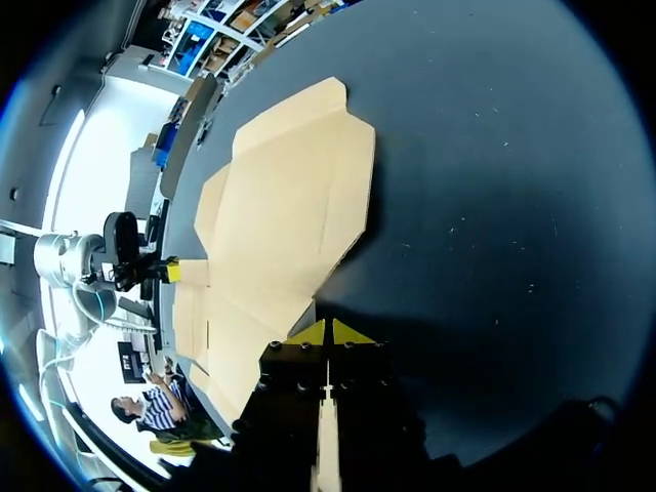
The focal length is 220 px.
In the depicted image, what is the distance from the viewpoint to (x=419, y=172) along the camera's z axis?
0.10m

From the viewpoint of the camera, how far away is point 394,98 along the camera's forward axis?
0.381ft

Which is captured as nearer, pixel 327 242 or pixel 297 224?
pixel 327 242

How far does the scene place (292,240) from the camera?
152 millimetres

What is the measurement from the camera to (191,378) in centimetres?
24.9

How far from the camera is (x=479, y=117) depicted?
0.08 metres

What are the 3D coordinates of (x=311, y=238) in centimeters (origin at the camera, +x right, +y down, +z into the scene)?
(-1.3, -0.5, 14.0)

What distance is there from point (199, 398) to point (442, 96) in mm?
543

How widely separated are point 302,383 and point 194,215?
0.40 m

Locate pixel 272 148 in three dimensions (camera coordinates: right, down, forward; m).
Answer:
(-0.059, -0.099, 0.196)

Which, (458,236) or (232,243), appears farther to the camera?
(232,243)

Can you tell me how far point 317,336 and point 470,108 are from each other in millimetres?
146

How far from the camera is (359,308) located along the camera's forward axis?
114 mm

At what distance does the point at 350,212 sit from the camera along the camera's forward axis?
12.2cm

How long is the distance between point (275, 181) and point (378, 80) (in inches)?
4.82

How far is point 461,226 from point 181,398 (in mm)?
1900

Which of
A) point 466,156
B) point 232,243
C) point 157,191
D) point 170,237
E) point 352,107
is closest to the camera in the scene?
point 466,156

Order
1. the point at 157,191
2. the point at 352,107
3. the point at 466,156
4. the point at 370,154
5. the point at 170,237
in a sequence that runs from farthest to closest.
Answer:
the point at 157,191
the point at 170,237
the point at 352,107
the point at 370,154
the point at 466,156

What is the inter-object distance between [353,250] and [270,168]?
0.404 feet

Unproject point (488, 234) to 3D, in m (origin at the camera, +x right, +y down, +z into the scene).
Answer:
(0.070, -0.005, 0.078)

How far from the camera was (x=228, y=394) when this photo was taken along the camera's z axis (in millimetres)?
204

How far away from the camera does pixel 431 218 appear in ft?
0.32

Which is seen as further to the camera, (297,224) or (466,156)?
(297,224)
